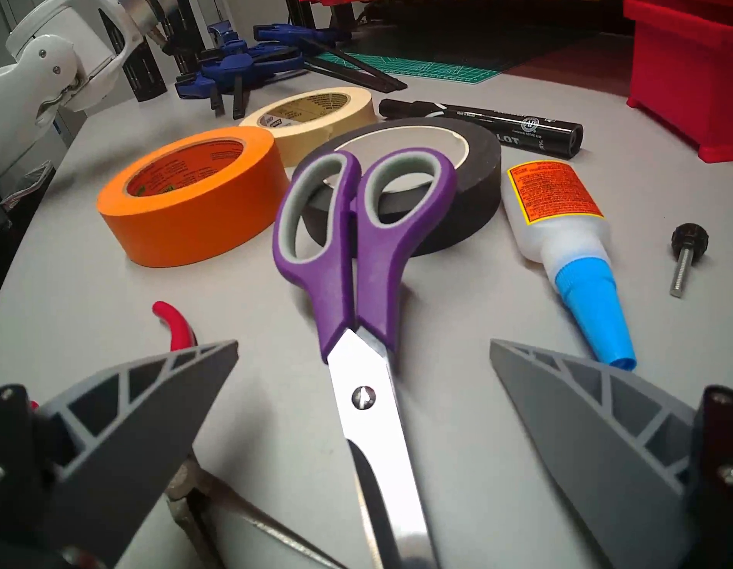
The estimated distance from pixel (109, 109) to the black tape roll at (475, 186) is 883mm.
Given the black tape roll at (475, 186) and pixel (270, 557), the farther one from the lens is the black tape roll at (475, 186).
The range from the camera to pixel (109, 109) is 710mm.
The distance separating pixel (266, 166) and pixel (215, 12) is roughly 2366mm.
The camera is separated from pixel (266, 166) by 202mm.
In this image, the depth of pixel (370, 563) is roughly 90mm.
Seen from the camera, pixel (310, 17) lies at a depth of 666mm.
